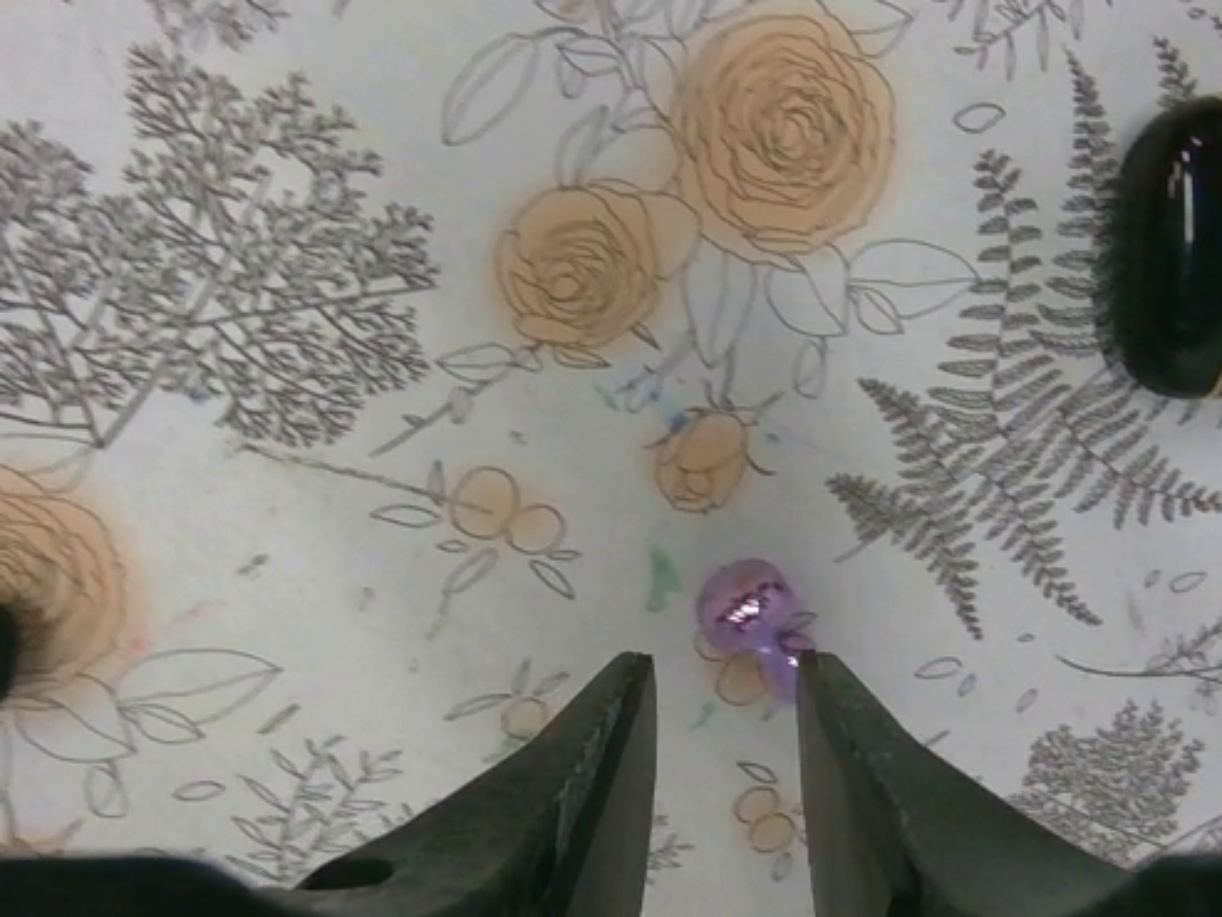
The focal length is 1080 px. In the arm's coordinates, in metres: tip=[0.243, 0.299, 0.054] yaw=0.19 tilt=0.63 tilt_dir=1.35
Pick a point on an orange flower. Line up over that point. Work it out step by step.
Orange flower: pixel (782, 112)
Spot straight below the gripper: (647, 566)
Error right in the image: about 0.024 m
Error up in the image: about 0.078 m
Image right, in the arm's axes = (cos(yaw), sin(yaw)) = (cos(0.19), sin(0.19)) = (0.982, 0.189)
Image up, in the arm's axes = (-sin(yaw), cos(yaw)) = (-0.189, 0.982)
Move = error right * image right + error up * image up = 0.024 * (0.982, 0.189) + 0.078 * (-0.189, 0.982) = (0.009, 0.081) m
New position = tip + move = (0.243, 0.299) + (0.009, 0.081) = (0.252, 0.380) m
Distance to move = sqrt(0.009^2 + 0.081^2) = 0.081 m
Lined up already (within 0.02 m)? 0.081 >= 0.02, so no
